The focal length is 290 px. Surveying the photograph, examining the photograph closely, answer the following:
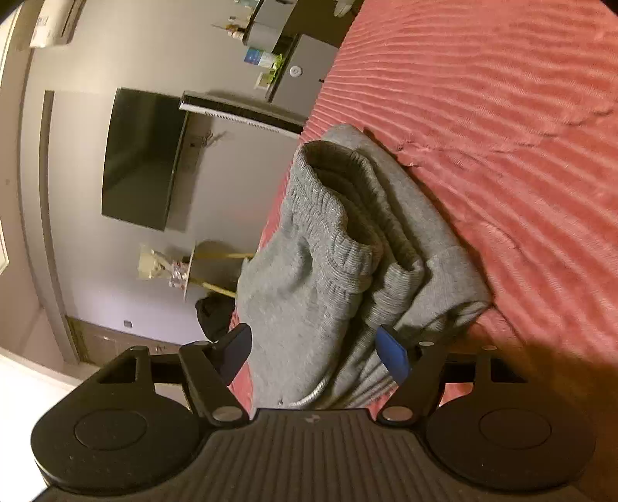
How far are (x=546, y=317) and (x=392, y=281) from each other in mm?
78

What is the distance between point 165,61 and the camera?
1.271 metres

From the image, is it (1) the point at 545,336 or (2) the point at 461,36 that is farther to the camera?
(2) the point at 461,36

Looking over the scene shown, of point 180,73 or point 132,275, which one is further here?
point 132,275

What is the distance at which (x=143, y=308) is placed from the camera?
8.540 feet

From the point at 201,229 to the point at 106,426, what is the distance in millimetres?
2355

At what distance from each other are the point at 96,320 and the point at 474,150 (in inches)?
145.98

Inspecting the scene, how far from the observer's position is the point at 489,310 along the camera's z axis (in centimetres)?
12.8

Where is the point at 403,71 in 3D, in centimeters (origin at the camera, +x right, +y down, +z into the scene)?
(8.8, -19.4, 23.6)

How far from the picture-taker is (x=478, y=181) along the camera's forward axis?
0.144m

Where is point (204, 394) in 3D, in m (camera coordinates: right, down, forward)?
(-0.028, 0.033, 0.063)

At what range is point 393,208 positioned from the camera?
0.586 feet

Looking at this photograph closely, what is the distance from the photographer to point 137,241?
6.921 feet

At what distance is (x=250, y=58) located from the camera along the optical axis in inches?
52.81

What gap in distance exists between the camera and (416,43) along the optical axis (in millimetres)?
217

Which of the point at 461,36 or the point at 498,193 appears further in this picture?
the point at 461,36

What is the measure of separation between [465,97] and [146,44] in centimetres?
196.6
